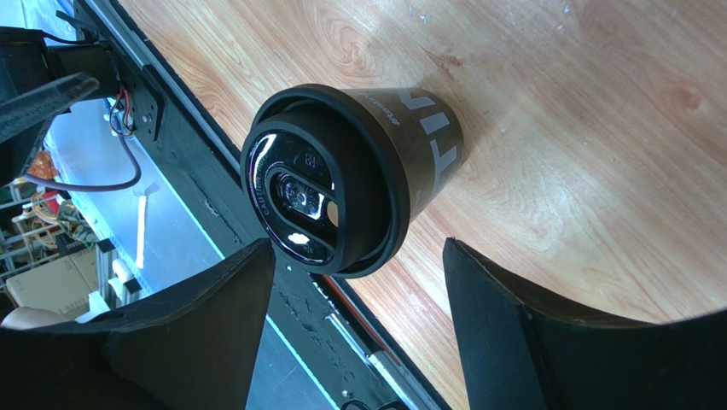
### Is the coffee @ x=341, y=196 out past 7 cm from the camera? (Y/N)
Y

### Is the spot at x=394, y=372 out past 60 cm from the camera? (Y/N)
N

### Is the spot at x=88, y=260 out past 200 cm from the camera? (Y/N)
Y

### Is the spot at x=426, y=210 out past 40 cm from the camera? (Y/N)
N

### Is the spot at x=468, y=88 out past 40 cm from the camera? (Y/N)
N

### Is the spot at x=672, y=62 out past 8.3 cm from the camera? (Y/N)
Y

